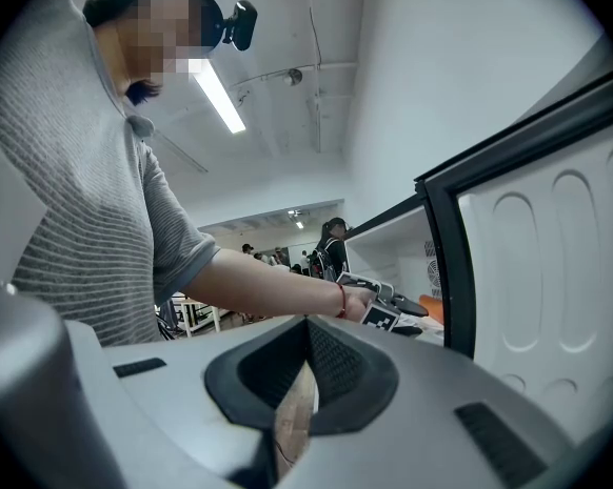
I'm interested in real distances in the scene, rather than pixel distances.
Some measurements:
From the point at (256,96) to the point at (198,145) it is 1.44 metres.
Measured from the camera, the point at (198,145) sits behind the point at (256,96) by 0.67 metres.
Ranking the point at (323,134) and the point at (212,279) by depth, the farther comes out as the point at (323,134).
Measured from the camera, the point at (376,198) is 1.87 metres away.
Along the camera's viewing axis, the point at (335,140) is 2.51 metres out.
